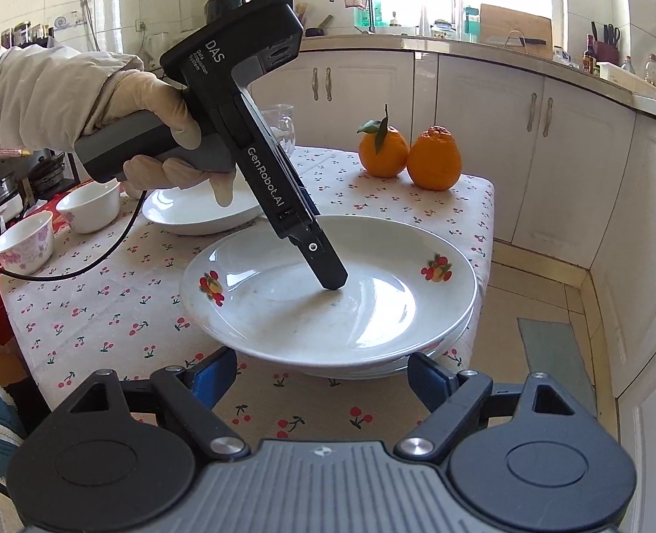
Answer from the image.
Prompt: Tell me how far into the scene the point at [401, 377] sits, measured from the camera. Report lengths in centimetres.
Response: 19.3 centimetres

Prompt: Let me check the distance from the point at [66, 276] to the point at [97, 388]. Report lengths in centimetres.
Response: 31.7 centimetres

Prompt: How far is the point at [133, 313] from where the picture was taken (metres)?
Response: 0.241 metres

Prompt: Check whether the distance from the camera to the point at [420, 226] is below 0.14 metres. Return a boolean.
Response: false

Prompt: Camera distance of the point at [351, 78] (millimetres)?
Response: 1098 millimetres

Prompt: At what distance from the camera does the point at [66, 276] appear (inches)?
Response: 11.1 inches

